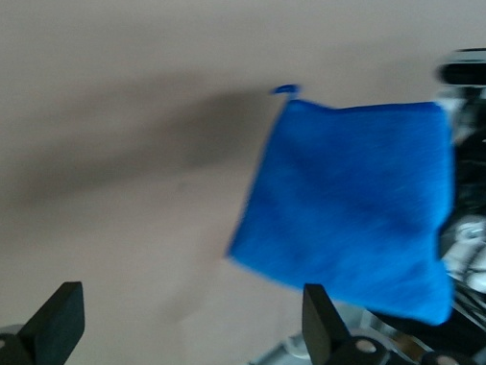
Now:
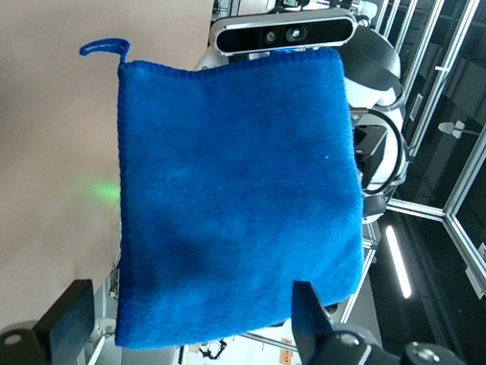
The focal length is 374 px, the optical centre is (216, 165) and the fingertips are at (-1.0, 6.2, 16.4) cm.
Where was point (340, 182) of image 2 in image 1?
[408, 211]
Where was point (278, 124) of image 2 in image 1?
[373, 155]
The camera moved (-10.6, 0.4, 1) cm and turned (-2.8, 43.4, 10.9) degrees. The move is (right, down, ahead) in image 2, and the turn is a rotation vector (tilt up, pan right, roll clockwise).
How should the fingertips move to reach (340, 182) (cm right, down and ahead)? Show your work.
In image 1: (408, 211)
Lens distortion: small
With the camera's turn undone = (408, 211) rotated by (2.8, -43.4, -10.9) degrees = (112, 182)
Shift in x = 112 − 340 = -228 px
Pixels from centre = 112 − 216 = -104 px
Depth = (focal length × move right − pixels from centre × move ahead) ÷ shift = (374 × (-10.6) − (-104) × 1) ÷ (-228) = (-3964.4 − (-104)) ÷ (-228) = -3860.4 ÷ (-228) = 16.9 cm
Right of the camera = (x − centre x) × depth ÷ focal length = (340 − 216) × 16.9 ÷ 374 = 5.6 cm
Down from the camera = (y − centre y) × depth ÷ focal length = (182 − 165) × 16.9 ÷ 374 = 0.8 cm
From the fingertips = (right, down, depth) − fingertips = (5.6, 0.8, 16.9) − (-1.0, 6.2, 16.4) = (6.6, -5.4, 0.5) cm
Between the fingers? no
